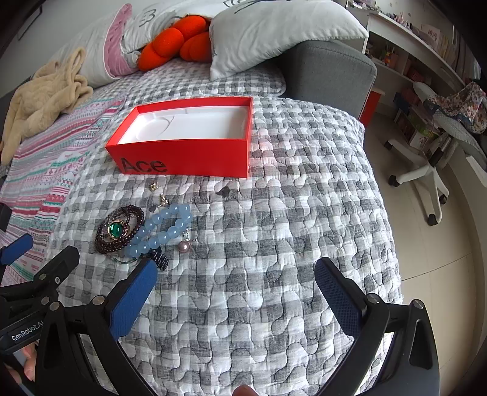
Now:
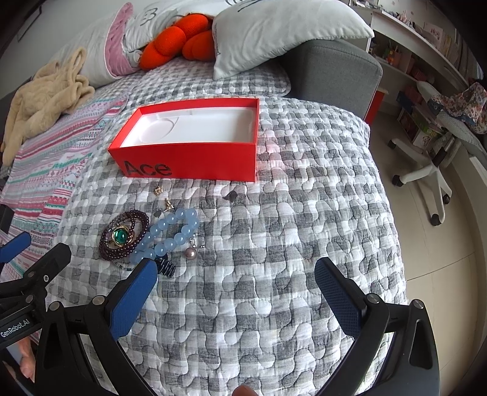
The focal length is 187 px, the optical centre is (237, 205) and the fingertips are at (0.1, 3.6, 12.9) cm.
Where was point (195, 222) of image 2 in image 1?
[188, 216]
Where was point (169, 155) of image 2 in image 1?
[164, 152]
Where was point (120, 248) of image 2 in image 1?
[115, 241]
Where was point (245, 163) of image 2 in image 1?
[238, 159]
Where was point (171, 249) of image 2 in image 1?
[165, 242]
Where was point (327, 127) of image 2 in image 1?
[320, 126]
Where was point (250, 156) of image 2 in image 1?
[242, 153]
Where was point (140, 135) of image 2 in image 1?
[137, 133]
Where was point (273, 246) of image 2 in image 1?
[264, 240]
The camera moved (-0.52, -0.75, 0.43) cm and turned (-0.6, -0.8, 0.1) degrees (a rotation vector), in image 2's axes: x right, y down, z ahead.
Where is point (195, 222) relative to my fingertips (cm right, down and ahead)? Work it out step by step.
Match in image 1: (188, 216)
Lens distortion: small
With the camera's turn undone = (188, 216) rotated by (0.6, 0.8, -0.1) degrees = (191, 214)
Shift in y = 214 - 222 = -8 px, too small to triangulate
Depth by eye: about 18.5 cm
Right of the camera: about -4.3 cm
Down from the camera: about 1.6 cm
From the fingertips = (right, down, depth) - fingertips = (-4.3, 1.6, 18.5) - (0.1, 3.6, 12.9) = (-4.4, -2.0, 5.6) cm
Between the fingers? no
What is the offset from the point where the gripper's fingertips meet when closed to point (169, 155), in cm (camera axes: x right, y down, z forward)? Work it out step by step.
Match in image 1: (164, 152)
Lens distortion: small
With the camera's turn undone = (164, 152) rotated by (0.6, 0.8, -0.1) degrees = (167, 150)
Shift in y = 150 - 155 = -5 px, too small to triangulate
Depth by eye: about 18.8 cm
Right of the camera: about -7.4 cm
Down from the camera: about -5.4 cm
From the fingertips = (right, down, depth) - fingertips = (-7.4, -5.4, 18.8) - (0.1, 3.6, 12.9) = (-7.5, -9.0, 5.9) cm
Between the fingers? no
